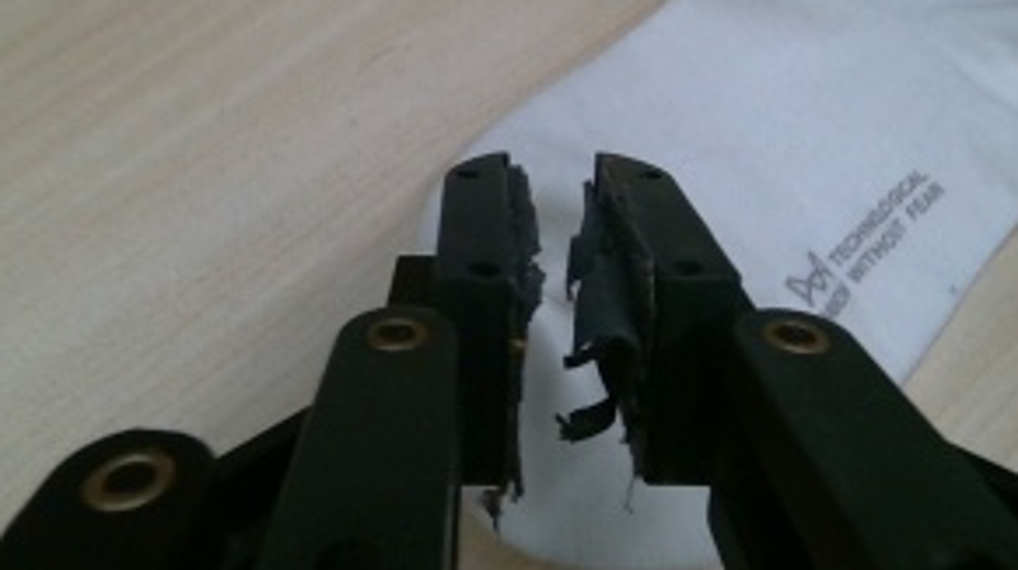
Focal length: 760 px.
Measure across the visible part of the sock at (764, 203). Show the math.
Physical size ~ 8.2 cm
Endpoints: (612, 45), (915, 360)
Size in the image = sqrt((915 - 612)**2 + (360 - 45)**2) = 437 px
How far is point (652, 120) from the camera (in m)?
0.153
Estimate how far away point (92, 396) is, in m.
0.122
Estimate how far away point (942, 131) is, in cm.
15.9
